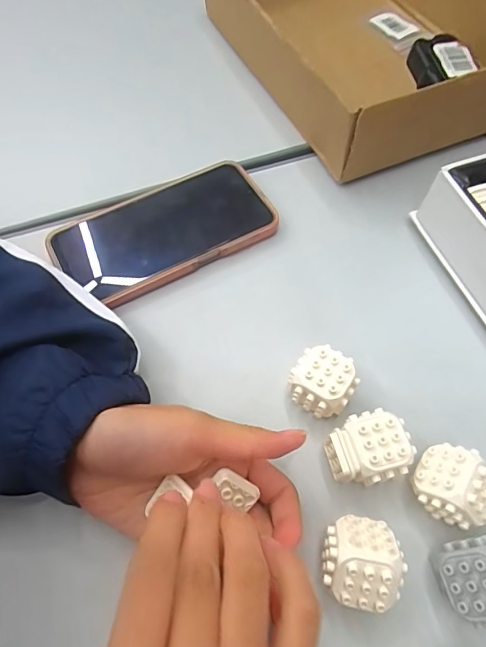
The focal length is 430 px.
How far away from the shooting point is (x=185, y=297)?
0.32 meters

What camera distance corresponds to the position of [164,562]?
15.8 centimetres

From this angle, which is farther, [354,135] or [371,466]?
[354,135]

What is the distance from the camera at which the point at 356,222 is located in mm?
355

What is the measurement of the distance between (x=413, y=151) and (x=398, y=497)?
277mm

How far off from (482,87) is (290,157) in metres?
0.15

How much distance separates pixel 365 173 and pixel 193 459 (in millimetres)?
276

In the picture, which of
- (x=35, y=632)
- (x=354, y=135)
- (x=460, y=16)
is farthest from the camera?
(x=460, y=16)

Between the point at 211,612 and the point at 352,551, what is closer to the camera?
the point at 211,612

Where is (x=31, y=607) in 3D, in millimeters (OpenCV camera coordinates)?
(-113, 153, 233)

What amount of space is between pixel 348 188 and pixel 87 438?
0.29 meters

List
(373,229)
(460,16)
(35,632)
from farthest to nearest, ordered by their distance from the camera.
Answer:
(460,16) → (373,229) → (35,632)

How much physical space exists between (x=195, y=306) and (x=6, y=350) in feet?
0.42

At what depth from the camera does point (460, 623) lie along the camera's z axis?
0.737 feet

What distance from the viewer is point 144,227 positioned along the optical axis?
331 millimetres

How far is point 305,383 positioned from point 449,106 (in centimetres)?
25.1

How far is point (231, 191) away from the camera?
0.35 meters

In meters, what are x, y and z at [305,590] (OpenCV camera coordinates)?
(0.023, 0.097, 0.157)

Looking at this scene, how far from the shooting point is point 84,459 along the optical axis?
211 mm

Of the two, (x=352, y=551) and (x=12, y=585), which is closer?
(x=352, y=551)

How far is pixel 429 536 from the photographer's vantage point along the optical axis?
243 mm

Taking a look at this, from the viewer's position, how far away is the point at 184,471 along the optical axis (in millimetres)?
220

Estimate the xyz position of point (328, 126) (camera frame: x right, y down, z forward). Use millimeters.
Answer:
(66, -153, 337)
